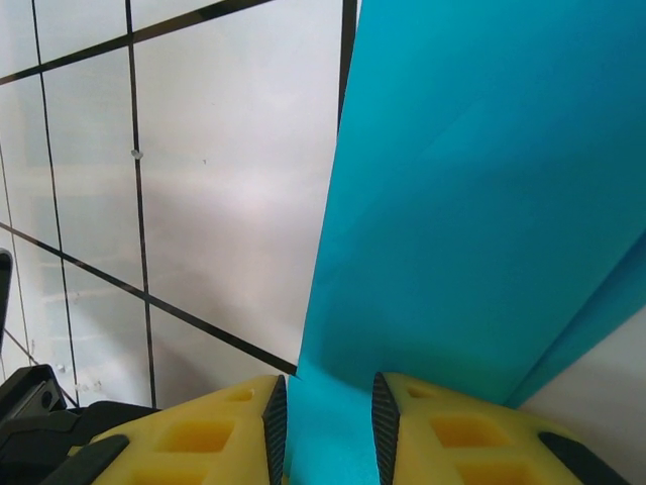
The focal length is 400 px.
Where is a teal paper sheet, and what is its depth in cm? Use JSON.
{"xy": [488, 196], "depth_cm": 7.0}
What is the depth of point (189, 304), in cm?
14.6
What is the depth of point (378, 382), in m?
0.088
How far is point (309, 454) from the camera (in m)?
0.112
